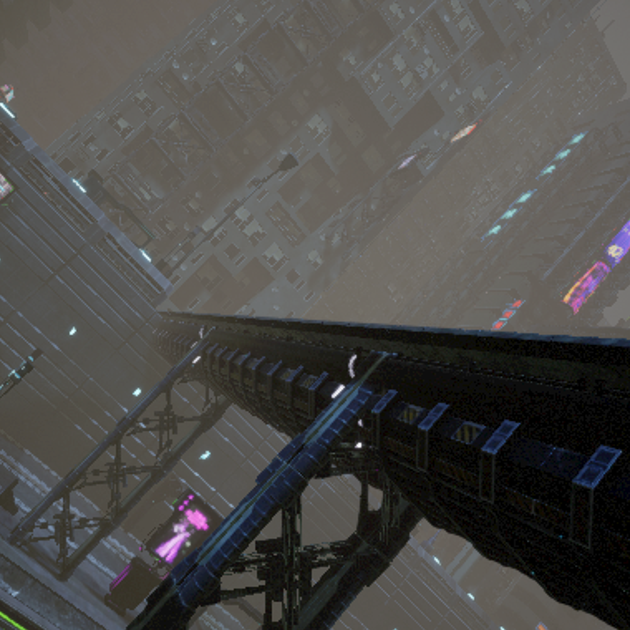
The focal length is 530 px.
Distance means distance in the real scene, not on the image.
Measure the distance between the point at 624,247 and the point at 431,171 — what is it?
27.5 m

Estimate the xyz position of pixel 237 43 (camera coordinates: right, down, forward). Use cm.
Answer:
(-742, -2483, 5132)

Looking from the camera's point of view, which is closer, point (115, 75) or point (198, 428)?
point (198, 428)

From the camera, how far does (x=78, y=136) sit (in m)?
45.3

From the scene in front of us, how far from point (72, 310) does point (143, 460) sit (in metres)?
10.9

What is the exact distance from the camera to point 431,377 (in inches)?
345

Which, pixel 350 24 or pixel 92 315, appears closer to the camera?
pixel 92 315

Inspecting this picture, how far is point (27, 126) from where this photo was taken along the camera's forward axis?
236 feet

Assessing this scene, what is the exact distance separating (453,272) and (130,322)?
53.1 meters

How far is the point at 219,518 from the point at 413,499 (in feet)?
54.4

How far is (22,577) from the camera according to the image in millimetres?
18172

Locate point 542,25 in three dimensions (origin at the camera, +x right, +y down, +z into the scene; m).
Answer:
(25.46, -32.50, 67.07)

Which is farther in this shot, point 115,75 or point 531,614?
point 115,75

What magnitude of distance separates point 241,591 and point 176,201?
44.2m

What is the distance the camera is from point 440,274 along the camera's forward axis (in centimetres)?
7896

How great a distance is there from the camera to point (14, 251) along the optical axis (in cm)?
3078

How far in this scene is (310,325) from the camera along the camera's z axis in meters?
13.3

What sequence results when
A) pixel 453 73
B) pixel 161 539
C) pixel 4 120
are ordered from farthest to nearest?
1. pixel 453 73
2. pixel 4 120
3. pixel 161 539

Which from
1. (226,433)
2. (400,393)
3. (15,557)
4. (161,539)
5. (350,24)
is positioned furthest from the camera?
(350,24)

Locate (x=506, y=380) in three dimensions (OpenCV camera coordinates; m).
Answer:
(2.58, 0.93, 7.51)

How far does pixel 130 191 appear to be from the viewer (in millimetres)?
44704

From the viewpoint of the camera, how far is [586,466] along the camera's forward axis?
5787 mm

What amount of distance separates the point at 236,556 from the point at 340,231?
161ft
